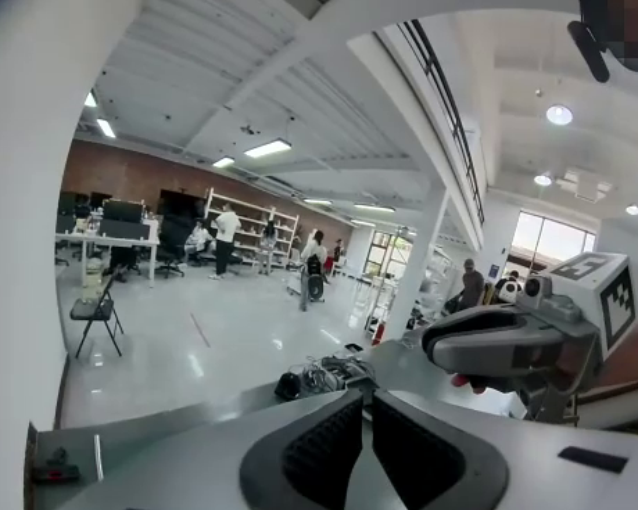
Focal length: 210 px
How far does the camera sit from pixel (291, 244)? 6.46m
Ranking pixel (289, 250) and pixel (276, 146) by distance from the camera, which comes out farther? Pixel (289, 250)
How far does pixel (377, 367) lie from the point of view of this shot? 1.97m
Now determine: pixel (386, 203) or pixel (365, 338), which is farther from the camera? Pixel (386, 203)
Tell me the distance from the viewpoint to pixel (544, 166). 4.21m
